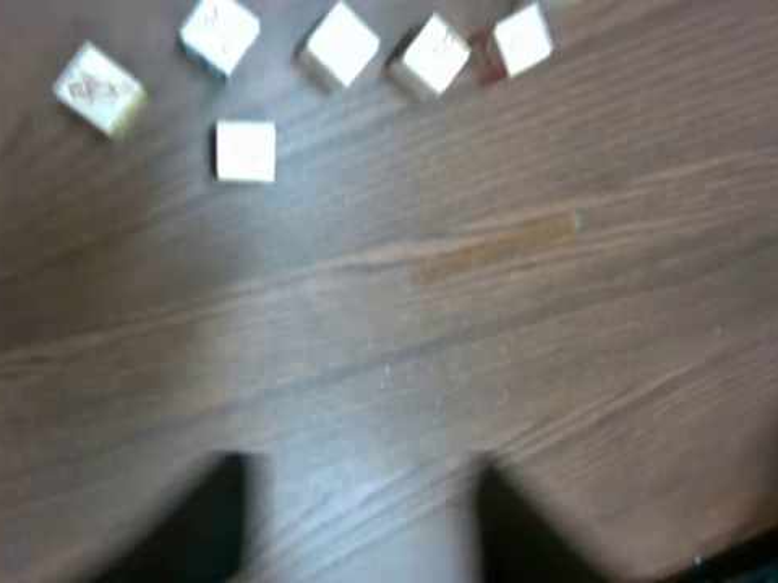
With the gripper as reference, the numbered cube near x=430, y=62 sits to the right.
Along the camera's viewing axis, the numbered cube near x=430, y=62 is 29.2 cm out.
